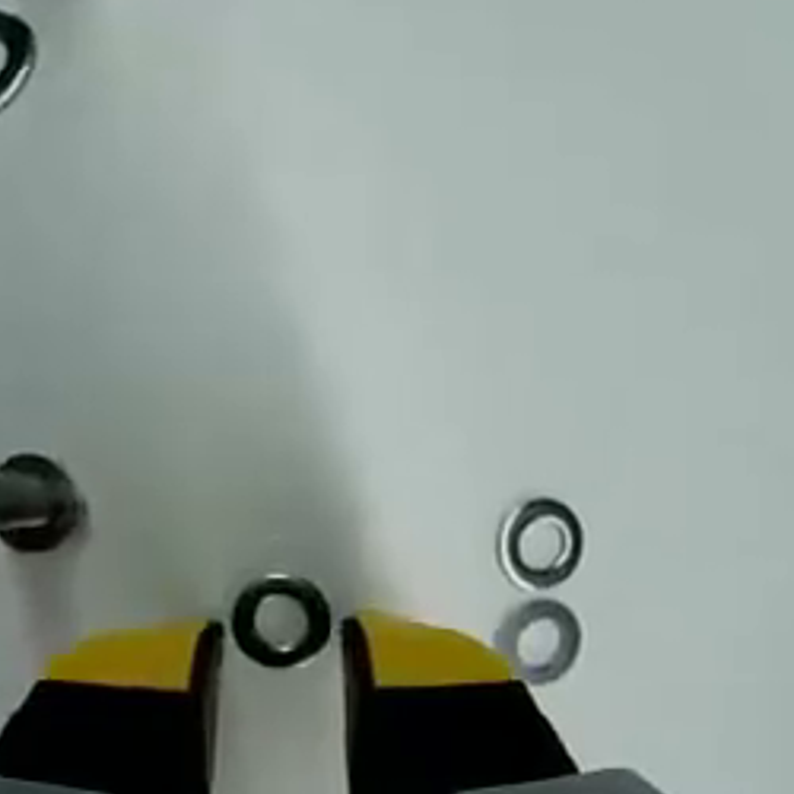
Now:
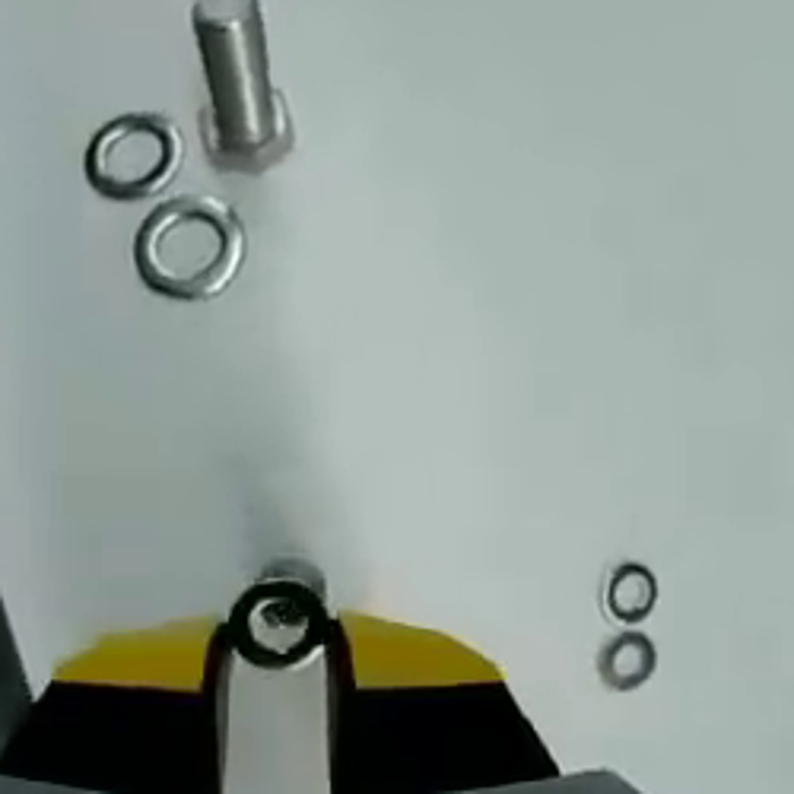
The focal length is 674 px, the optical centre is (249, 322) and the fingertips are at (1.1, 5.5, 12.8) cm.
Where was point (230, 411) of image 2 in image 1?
out of view
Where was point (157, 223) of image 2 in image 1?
out of view
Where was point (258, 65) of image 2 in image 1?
out of view
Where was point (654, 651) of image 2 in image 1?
[578, 630]
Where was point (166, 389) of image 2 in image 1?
out of view
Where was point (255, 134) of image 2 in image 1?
out of view
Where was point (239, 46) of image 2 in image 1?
out of view
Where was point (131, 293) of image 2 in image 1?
out of view
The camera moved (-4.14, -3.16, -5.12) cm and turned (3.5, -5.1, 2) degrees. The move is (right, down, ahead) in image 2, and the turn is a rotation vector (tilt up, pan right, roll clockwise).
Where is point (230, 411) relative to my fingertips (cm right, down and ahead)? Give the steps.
In image 1: out of view, so can't triangulate
Depth by eye ~ 20.4 cm
Right of the camera = (x - centre x) * depth / focal length = (230 - 249) * 20.4 / 674 = -0.6 cm
Down from the camera = (y - centre y) * depth / focal length = (411 - 322) * 20.4 / 674 = 2.7 cm
From the fingertips = (right, down, depth) - fingertips = (-0.6, 2.7, 20.4) - (1.1, 5.5, 12.8) = (-1.7, -2.8, 7.6) cm
Between the fingers? no
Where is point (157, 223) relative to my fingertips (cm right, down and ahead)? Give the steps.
In image 1: out of view, so can't triangulate
Depth by eye ~ 22.4 cm
Right of the camera = (x - centre x) * depth / focal length = (157 - 249) * 22.4 / 674 = -3.1 cm
Down from the camera = (y - centre y) * depth / focal length = (223 - 322) * 22.4 / 674 = -3.3 cm
From the fingertips = (right, down, depth) - fingertips = (-3.1, -3.3, 22.4) - (1.1, 5.5, 12.8) = (-4.2, -8.8, 9.6) cm
Between the fingers? no
